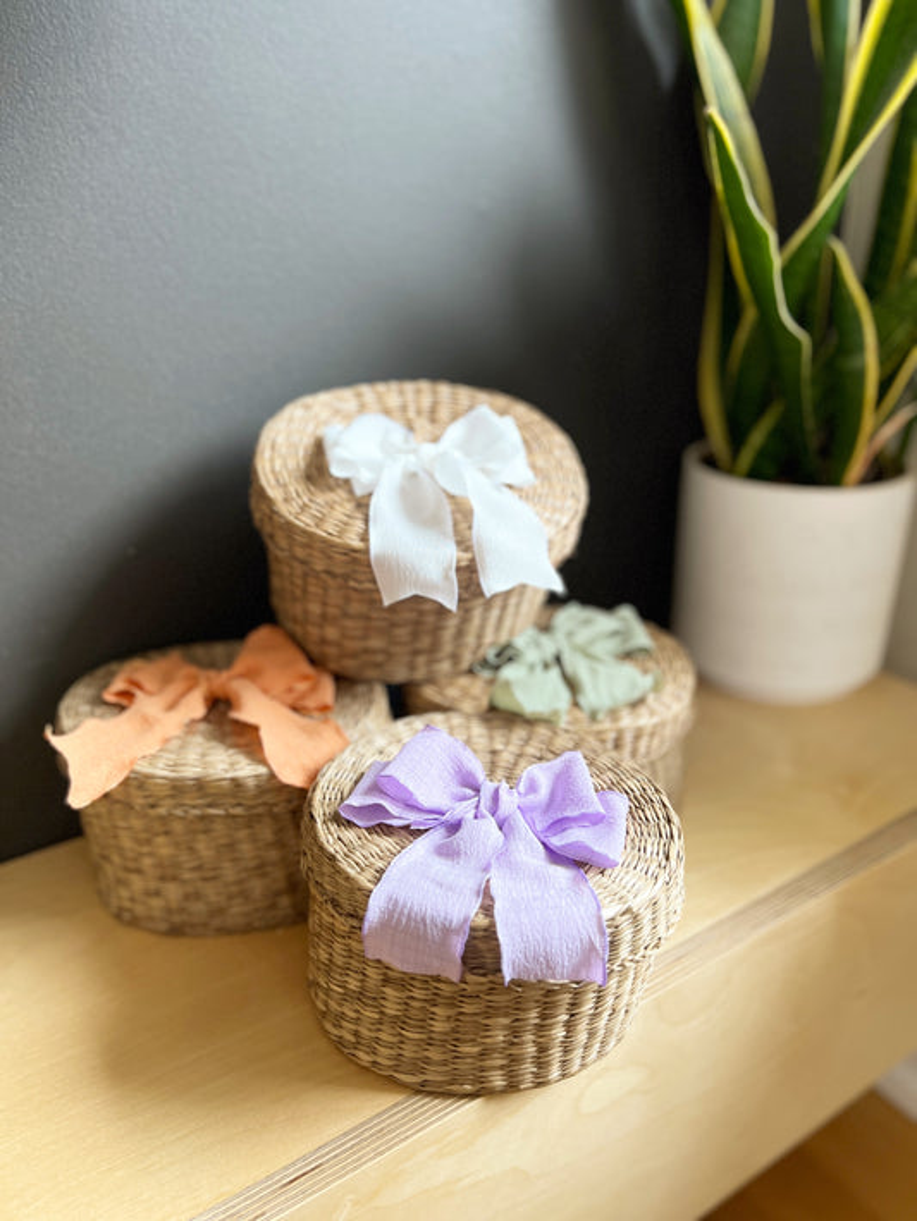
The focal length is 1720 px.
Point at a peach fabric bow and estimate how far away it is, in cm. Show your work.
Location: (190, 697)
Opposite edges: (49, 738), (331, 690)
Span in pixels = √((331 - 49)² + (738 - 690)²) = 286 px
True span ≈ 14.2 cm
Depth = focal length × true span / span in pixels = 1720 × 14.2 / 286 = 85.4 cm
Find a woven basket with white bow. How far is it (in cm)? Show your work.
Location: (341, 533)
Opposite edges: (269, 564), (585, 489)
Span in pixels = √((585 - 269)² + (564 - 489)²) = 325 px
True span ≈ 16.4 cm
Depth = focal length × true span / span in pixels = 1720 × 16.4 / 325 = 86.8 cm
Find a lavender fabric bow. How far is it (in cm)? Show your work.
Location: (489, 853)
Opposite edges: (341, 809), (599, 905)
Span in pixels = √((599 - 341)² + (905 - 809)²) = 275 px
True span ≈ 12.0 cm
Depth = focal length × true span / span in pixels = 1720 × 12.0 / 275 = 75.1 cm
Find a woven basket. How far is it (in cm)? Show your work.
Location: (482, 1001)
Opposite edges: (310, 957), (678, 912)
Span in pixels = √((678 - 310)² + (957 - 912)²) = 371 px
True span ≈ 16.2 cm
Depth = focal length × true span / span in pixels = 1720 × 16.2 / 371 = 75.1 cm
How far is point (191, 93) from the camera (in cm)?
84.0
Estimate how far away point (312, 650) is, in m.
0.887
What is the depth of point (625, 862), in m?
0.761
